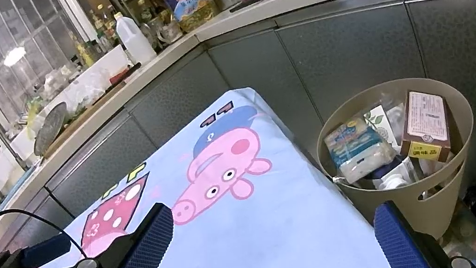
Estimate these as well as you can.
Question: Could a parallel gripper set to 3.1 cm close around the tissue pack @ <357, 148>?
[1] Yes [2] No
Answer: 2

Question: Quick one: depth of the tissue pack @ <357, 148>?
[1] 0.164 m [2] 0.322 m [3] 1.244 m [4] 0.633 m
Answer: 2

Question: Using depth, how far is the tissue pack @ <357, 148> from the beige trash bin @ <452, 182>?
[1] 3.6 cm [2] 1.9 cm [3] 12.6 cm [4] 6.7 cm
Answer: 3

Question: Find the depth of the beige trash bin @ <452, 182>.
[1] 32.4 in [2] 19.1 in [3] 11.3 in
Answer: 3

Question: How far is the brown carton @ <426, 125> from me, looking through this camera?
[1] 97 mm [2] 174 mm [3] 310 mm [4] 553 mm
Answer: 3

